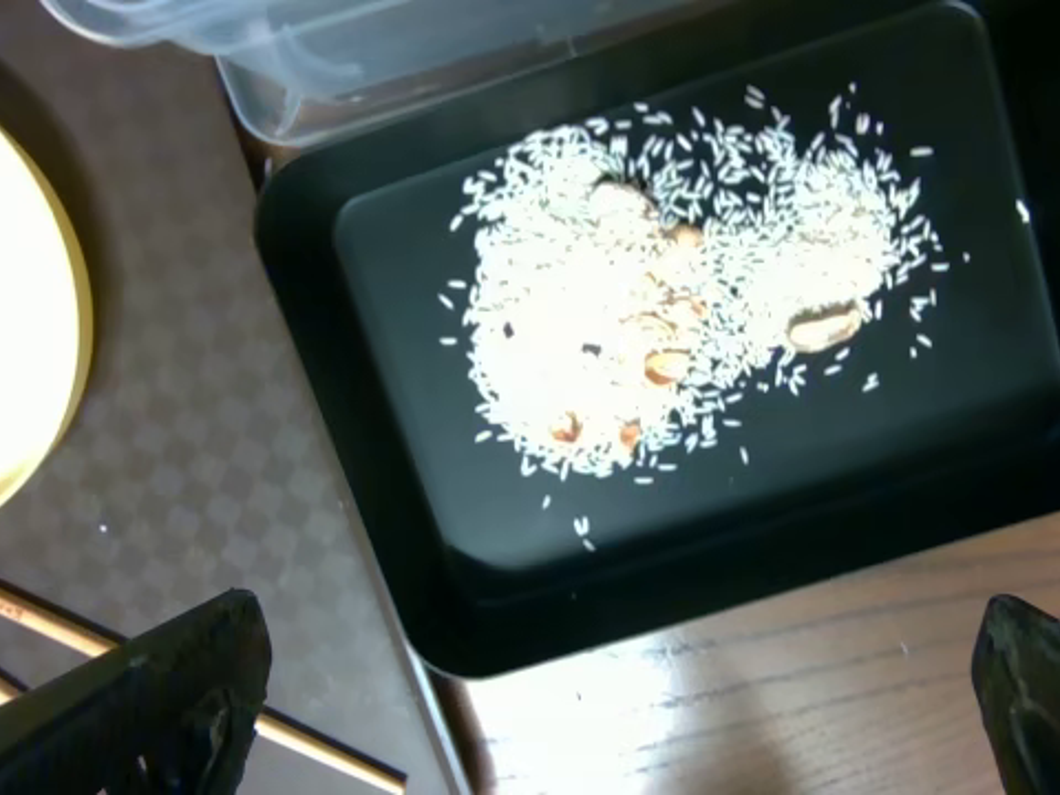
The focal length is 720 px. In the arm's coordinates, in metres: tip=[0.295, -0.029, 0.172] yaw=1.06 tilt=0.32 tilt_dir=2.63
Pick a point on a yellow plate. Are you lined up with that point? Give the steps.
Yellow plate: at (3, 310)
Spot straight below the gripper: (614, 434)
Gap right in the image ~ -0.233 m
Gap up in the image ~ 0.047 m
Image right, in the arm's axes = (cos(yaw), sin(yaw)) = (cos(1.06), sin(1.06)) = (0.489, 0.872)
Image up, in the arm's axes = (-sin(yaw), cos(yaw)) = (-0.872, 0.489)
Move = gap right * image right + gap up * image up = -0.233 * (0.489, 0.872) + 0.047 * (-0.872, 0.489) = (-0.155, -0.180) m
Goal = tip + move = (0.295, -0.029) + (-0.155, -0.180) = (0.140, -0.209) m
Distance to move = sqrt((-0.155)**2 + (-0.180)**2) = 0.238 m
Lined up (within 0.02 m)? 0.238 >= 0.02, so no
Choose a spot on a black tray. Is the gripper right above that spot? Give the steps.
Black tray: at (1008, 427)
Spot straight below the gripper: (614, 434)
Gap right in the image ~ 0.151 m
Gap up in the image ~ 0.002 m
Image right, in the arm's axes = (cos(yaw), sin(yaw)) = (cos(1.06), sin(1.06)) = (0.489, 0.872)
Image up, in the arm's axes = (-sin(yaw), cos(yaw)) = (-0.872, 0.489)
Move = gap right * image right + gap up * image up = 0.151 * (0.489, 0.872) + 0.002 * (-0.872, 0.489) = (0.072, 0.133) m
Goal = tip + move = (0.295, -0.029) + (0.072, 0.133) = (0.367, 0.104) m
Distance to move = sqrt(0.072**2 + 0.133**2) = 0.151 m
Lined up (within 0.02 m)? 0.151 >= 0.02, so no
